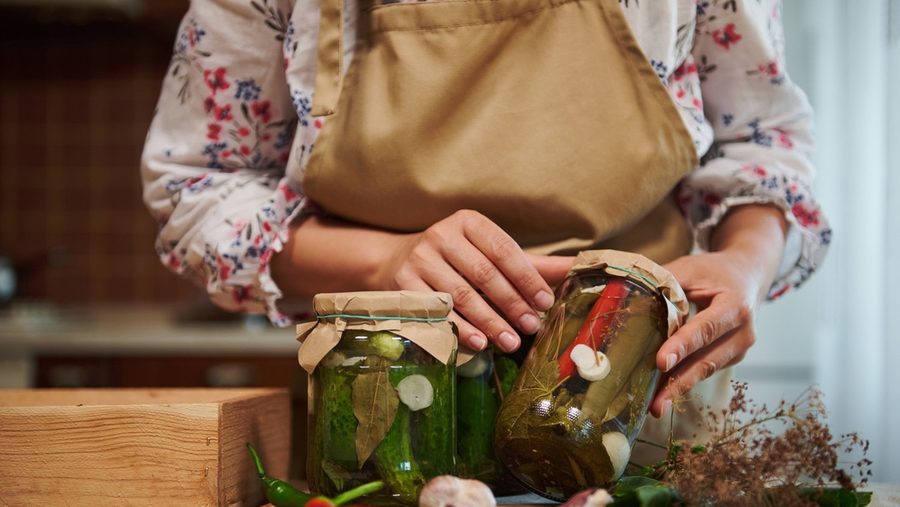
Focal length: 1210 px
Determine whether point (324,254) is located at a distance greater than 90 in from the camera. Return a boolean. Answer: false
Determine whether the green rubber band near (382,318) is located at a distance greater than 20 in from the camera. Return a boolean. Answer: true
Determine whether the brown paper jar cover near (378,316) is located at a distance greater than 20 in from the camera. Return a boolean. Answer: true
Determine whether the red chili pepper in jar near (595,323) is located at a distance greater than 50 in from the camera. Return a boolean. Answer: false
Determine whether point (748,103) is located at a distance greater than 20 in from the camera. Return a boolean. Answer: true
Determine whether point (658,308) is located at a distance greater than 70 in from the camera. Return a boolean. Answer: false
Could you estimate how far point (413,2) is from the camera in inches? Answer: 37.0 in
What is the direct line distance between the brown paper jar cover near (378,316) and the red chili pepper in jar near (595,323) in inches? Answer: 5.7 in
